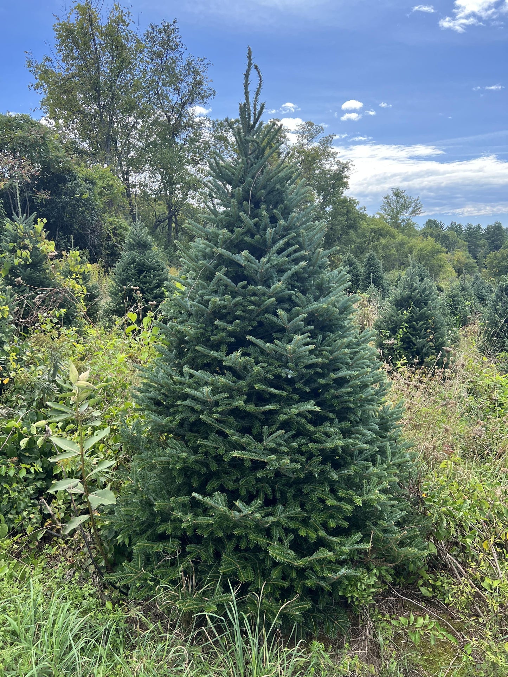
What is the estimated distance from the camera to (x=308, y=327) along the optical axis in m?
2.29

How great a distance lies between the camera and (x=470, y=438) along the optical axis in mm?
4328

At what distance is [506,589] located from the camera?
2365 millimetres

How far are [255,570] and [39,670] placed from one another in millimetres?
1123

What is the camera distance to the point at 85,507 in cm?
308

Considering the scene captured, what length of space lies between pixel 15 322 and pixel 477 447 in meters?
5.78

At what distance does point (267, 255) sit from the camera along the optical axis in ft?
7.84

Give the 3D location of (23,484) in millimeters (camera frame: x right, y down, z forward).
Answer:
(-1934, 1224, 3215)

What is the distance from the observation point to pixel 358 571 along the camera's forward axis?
6.83 feet

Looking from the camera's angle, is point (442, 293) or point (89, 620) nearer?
point (89, 620)

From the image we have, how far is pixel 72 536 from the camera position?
2988 millimetres

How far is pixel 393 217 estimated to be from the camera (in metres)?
53.4

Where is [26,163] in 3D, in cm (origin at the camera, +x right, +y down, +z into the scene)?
(-793, -610, 1335)

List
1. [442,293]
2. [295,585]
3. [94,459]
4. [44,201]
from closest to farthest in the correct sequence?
[295,585] → [94,459] → [442,293] → [44,201]

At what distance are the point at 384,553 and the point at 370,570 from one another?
0.16m

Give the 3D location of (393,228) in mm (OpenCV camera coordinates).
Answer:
(17579, -13860, 48281)

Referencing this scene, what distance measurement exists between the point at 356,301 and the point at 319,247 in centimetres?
46

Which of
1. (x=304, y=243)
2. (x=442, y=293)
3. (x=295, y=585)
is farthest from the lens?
(x=442, y=293)

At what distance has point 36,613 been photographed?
88.4 inches

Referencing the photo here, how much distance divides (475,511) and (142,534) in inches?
97.7

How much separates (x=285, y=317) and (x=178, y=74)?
1325 inches

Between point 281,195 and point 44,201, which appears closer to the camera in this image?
point 281,195

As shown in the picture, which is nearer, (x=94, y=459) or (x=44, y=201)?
(x=94, y=459)
